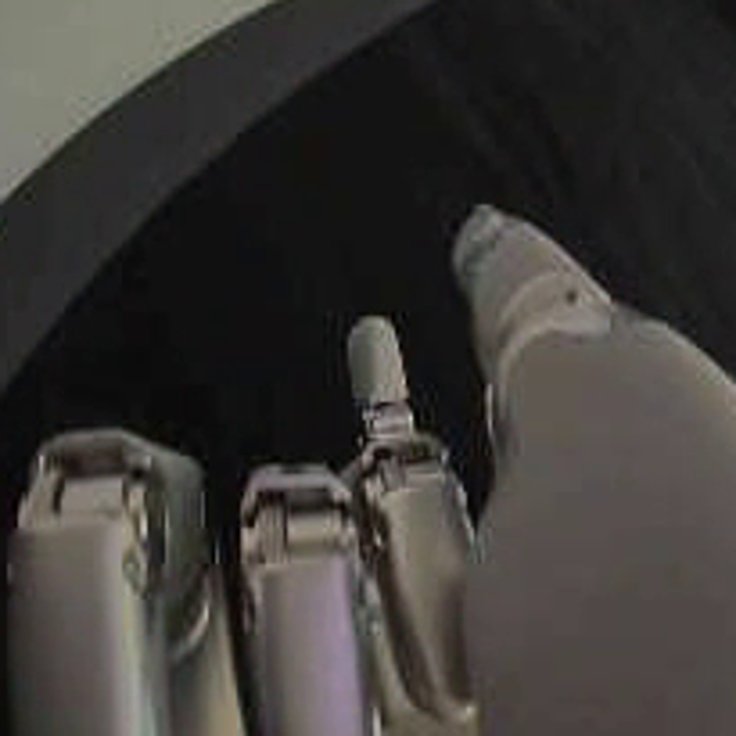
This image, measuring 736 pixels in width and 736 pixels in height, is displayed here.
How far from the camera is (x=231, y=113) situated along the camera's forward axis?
307 mm

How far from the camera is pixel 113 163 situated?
0.767 ft

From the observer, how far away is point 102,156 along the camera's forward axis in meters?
0.222

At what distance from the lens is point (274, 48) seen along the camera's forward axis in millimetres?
295

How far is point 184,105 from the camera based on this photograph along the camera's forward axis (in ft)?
0.846

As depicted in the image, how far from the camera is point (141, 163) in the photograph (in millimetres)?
257

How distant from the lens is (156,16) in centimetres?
19.0

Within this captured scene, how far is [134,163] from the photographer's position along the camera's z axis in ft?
0.825

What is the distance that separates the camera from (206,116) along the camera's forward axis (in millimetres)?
284
